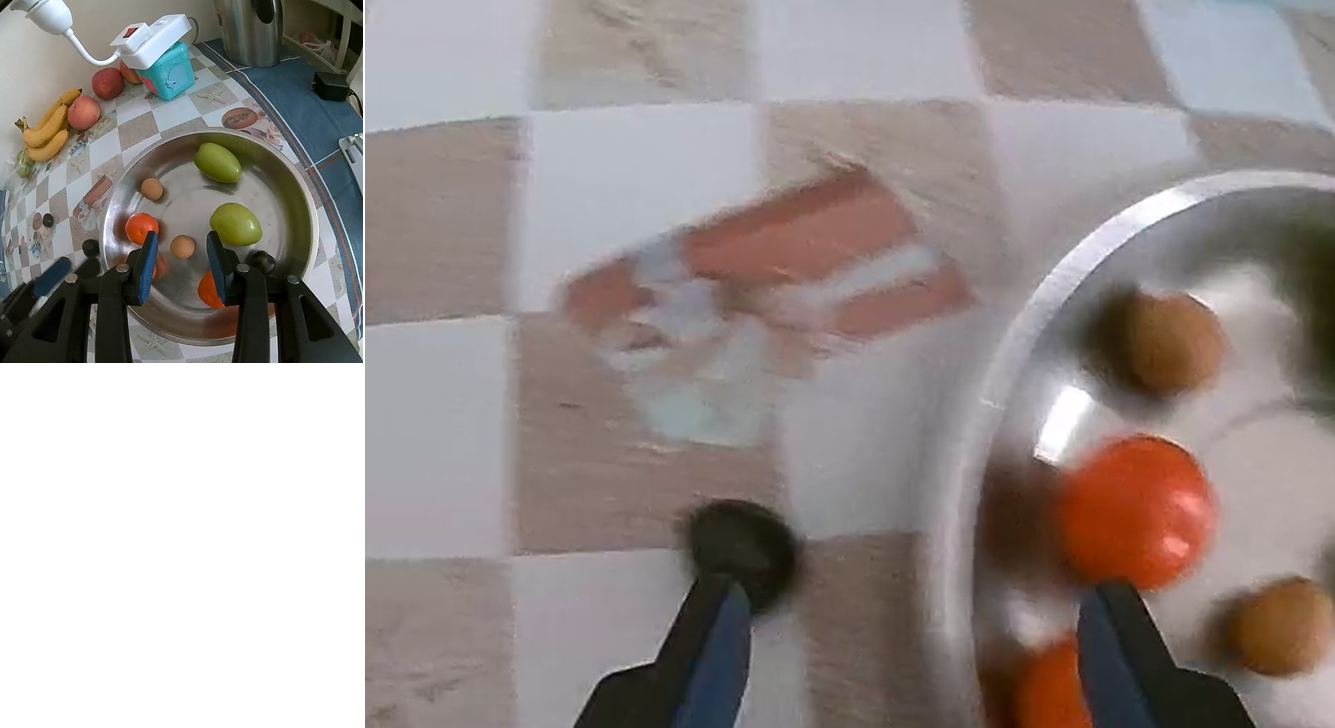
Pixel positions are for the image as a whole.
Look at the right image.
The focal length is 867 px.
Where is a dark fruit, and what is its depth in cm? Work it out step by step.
Location: (740, 553)
Edge pixels: (687, 514), (797, 585)
Size in the image = sqrt((797 - 687)^2 + (585 - 514)^2) = 131 px
Actual size ≈ 2.8 cm
Depth = focal length * actual size / size in the image = 867 * 2.8 / 131 = 18.5 cm
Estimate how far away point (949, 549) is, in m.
0.169
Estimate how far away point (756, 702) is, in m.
0.182
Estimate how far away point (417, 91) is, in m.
0.222
